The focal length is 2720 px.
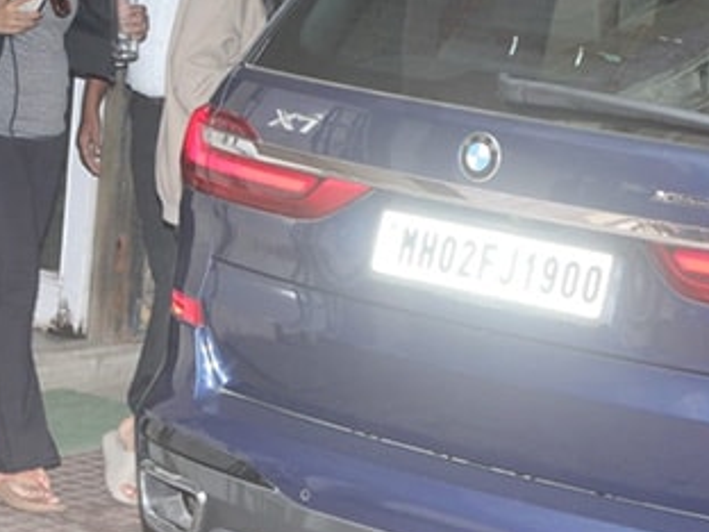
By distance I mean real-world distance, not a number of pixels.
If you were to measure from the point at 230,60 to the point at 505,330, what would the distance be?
2.52 meters

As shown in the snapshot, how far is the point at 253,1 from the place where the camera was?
7.30m

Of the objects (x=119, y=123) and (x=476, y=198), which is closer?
(x=476, y=198)

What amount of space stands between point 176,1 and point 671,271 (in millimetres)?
3620

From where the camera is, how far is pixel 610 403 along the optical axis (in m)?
4.84

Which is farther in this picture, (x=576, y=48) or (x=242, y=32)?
(x=242, y=32)

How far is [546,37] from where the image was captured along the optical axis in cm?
520

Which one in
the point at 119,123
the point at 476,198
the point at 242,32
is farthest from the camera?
the point at 119,123

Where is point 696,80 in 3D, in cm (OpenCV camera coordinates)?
(63, -34, 500)

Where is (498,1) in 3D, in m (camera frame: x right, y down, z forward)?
(0.28, -0.51, 5.27)

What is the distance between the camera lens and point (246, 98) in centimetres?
541

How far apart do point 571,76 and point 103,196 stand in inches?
172

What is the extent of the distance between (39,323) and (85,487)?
164 cm

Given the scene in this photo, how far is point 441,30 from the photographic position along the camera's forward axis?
528cm

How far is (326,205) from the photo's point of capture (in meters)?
5.17

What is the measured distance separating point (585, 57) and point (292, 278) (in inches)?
27.5

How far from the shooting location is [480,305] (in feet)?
16.2

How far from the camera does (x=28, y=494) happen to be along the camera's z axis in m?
7.51

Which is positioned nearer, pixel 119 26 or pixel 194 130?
pixel 194 130

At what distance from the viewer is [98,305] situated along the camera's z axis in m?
9.31

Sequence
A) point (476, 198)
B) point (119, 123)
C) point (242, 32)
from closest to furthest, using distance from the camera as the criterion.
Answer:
point (476, 198), point (242, 32), point (119, 123)

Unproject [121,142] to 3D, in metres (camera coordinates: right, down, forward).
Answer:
(-0.80, -0.43, 9.33)

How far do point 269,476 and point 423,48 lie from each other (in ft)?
2.88
